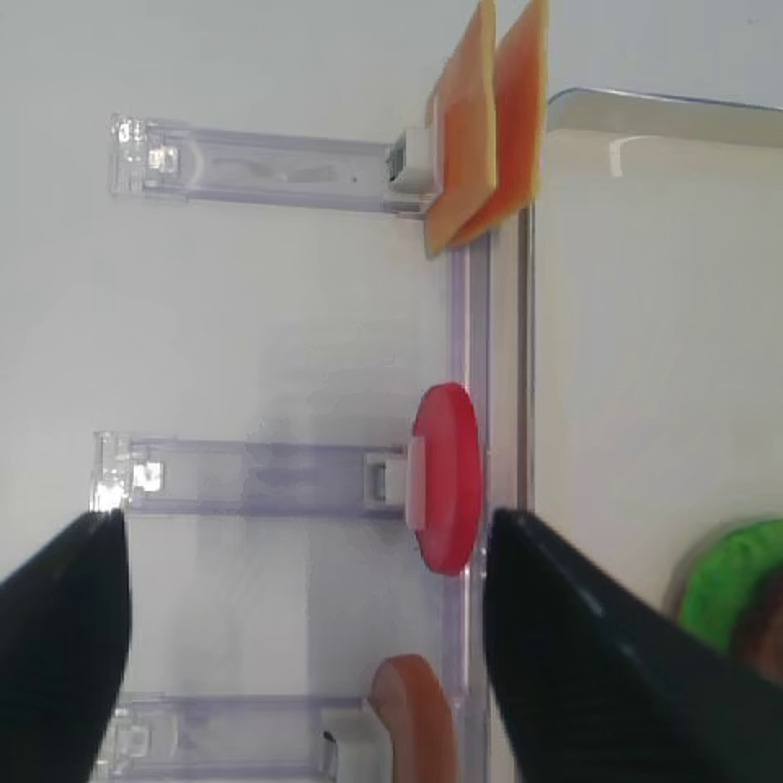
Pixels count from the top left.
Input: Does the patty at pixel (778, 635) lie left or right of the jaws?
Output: Right.
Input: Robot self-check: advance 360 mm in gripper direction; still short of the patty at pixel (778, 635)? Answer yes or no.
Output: No.
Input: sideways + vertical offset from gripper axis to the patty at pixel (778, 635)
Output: Right by 211 mm, then down by 175 mm.
